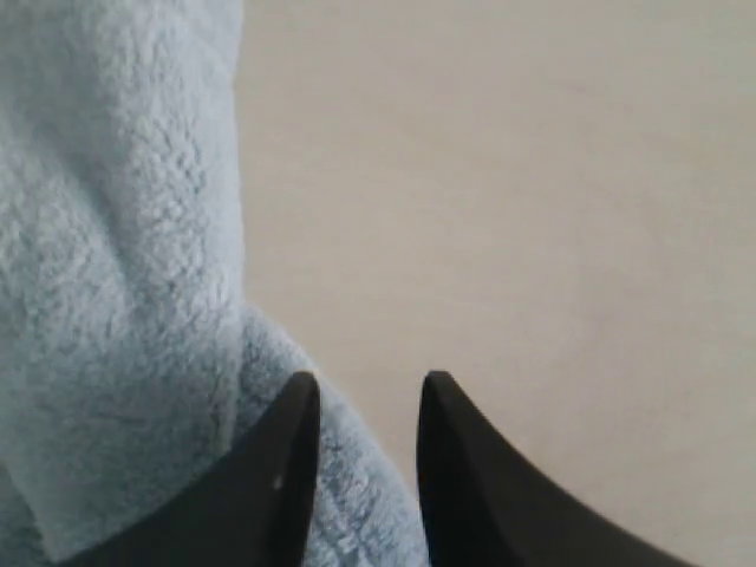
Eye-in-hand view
**Question:** From the wrist camera, does the towel at (139, 363) show up left or right of the gripper?
**Answer:** Left, that's it.

**Question:** How far must you still advance to be level with the towel at (139, 363) in cm?
**Answer:** 1.0 cm.

